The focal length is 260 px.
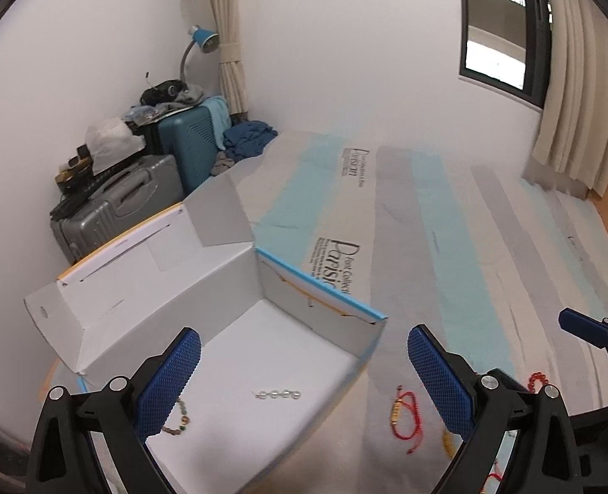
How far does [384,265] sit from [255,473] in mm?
470

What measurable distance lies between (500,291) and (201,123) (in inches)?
43.69

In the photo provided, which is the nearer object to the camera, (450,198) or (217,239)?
(217,239)

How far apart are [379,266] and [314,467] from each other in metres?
0.419

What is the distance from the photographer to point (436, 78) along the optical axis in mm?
841

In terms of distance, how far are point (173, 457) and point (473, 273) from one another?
704 mm

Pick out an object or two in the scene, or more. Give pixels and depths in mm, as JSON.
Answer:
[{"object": "box", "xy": [322, 303], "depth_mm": 354}]

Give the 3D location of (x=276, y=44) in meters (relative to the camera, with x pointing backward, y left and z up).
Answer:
(-0.893, 0.122, 0.912)

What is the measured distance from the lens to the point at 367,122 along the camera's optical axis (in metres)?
1.052

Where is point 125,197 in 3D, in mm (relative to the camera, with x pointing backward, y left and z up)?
(-609, 516, 149)

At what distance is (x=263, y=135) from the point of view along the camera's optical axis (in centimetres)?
106.2

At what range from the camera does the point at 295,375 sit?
1.143 feet

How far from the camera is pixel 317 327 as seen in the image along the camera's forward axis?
1.314 ft

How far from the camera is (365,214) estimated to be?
0.717 m

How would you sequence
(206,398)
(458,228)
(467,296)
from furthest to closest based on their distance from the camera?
(458,228)
(467,296)
(206,398)

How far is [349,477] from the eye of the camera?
227mm

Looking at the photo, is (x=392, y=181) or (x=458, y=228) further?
(x=392, y=181)

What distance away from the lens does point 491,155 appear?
96.8cm
